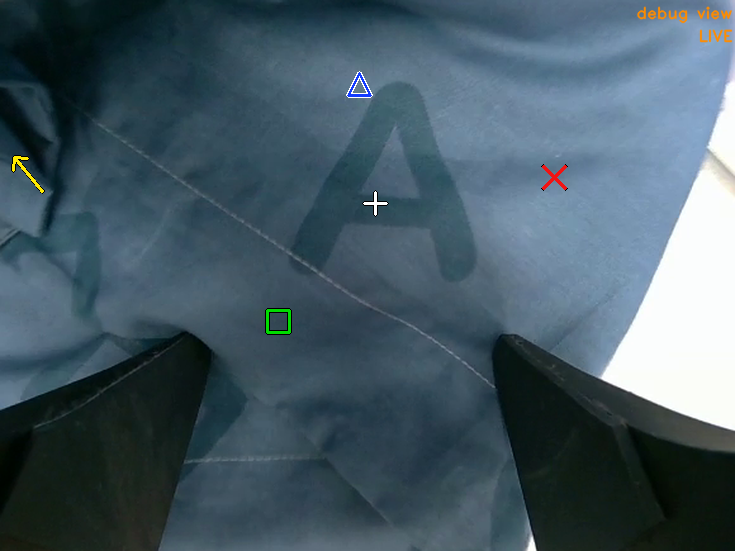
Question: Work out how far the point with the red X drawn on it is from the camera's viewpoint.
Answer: ~14.6 cm

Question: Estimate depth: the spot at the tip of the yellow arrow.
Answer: ~13.0 cm

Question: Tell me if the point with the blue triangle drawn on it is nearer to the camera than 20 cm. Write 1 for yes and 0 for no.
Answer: 1

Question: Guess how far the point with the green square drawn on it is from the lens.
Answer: ~14.3 cm

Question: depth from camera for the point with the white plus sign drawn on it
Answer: ~14.3 cm

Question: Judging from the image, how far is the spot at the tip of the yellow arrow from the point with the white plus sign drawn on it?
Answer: ~9.7 cm

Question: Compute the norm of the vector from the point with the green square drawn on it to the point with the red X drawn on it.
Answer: ~9.1 cm

